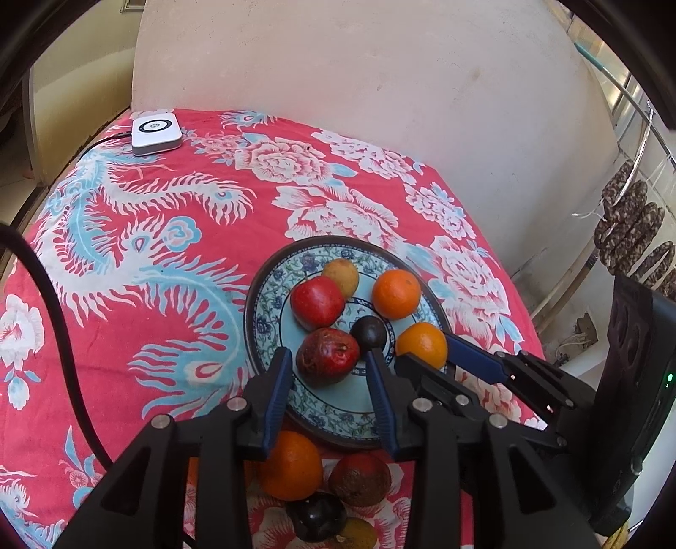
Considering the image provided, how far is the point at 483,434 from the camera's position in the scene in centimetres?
6.1

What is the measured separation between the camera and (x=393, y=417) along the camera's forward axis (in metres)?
0.074

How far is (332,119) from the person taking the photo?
345mm

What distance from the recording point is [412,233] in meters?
0.270

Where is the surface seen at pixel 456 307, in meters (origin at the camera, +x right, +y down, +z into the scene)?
(0.124, 0.017, 0.223)

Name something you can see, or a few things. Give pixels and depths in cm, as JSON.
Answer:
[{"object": "red apple", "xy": [318, 302], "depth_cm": 13.7}, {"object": "dark round fruit", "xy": [369, 332], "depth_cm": 14.6}, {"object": "dark red pomegranate", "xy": [328, 357], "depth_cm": 11.9}, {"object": "yellow fruit", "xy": [341, 277], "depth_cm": 16.1}, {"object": "brown fruit", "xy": [359, 479], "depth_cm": 9.2}, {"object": "blue patterned plate", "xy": [271, 321], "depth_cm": 14.7}]

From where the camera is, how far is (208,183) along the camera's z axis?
203mm

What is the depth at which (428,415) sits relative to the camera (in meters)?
0.071

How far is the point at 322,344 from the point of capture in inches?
4.75

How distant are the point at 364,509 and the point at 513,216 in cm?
81.2

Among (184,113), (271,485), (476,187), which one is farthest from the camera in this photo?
(476,187)

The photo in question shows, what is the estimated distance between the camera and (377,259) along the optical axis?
20.4cm

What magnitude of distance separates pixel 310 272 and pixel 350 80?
0.321m

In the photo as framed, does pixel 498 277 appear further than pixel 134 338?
Yes

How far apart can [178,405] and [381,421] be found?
0.099 m

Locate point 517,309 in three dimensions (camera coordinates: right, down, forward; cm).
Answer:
(25.3, 2.8, 27.3)

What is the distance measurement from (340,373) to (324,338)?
0.063ft

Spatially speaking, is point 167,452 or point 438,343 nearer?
point 167,452
